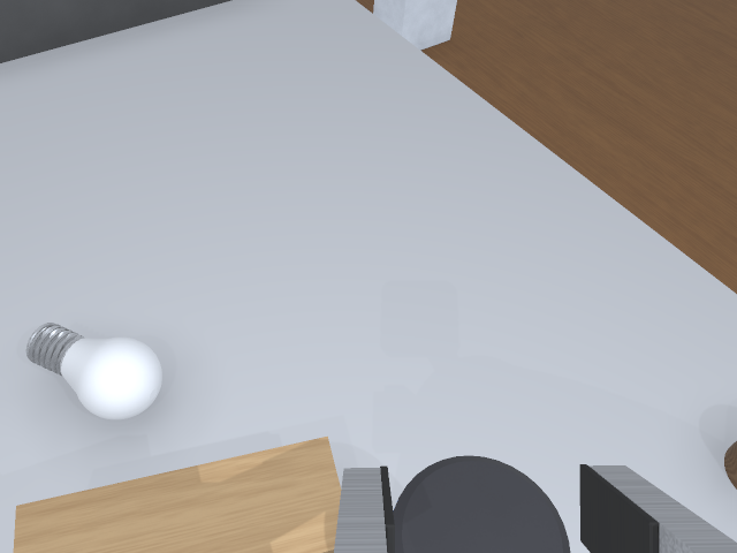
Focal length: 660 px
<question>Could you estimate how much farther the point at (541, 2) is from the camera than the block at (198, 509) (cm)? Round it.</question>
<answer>176 cm</answer>
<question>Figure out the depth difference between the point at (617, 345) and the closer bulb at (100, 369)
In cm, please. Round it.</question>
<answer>9 cm</answer>
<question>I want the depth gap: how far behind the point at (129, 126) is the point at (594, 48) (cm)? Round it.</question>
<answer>134 cm</answer>
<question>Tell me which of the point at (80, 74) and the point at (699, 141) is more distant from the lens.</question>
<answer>the point at (699, 141)</answer>
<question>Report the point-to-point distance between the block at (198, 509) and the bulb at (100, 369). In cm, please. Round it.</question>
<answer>11 cm</answer>
